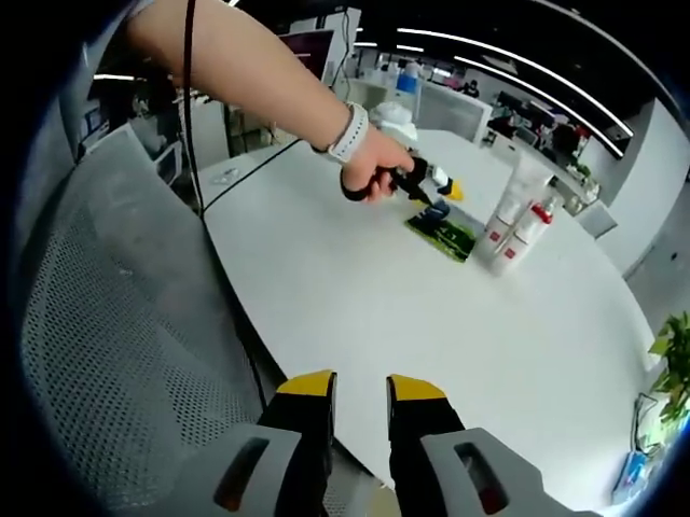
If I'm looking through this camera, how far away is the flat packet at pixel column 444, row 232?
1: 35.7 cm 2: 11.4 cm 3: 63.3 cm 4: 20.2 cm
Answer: 1
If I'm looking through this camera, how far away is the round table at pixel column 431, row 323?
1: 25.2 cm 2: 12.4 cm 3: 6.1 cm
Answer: 1
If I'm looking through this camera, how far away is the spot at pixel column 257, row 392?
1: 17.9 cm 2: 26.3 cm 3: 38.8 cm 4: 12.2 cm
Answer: 1
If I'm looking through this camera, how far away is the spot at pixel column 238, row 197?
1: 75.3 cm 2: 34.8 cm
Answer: 2
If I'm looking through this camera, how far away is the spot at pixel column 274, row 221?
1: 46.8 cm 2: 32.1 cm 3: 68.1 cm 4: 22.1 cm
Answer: 2
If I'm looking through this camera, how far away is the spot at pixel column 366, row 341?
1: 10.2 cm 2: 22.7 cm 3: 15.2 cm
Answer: 2
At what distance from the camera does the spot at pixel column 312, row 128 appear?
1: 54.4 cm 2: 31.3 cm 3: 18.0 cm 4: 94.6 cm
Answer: 3
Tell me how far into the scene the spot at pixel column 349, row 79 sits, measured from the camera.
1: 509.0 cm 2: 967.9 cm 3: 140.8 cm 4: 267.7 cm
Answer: 4
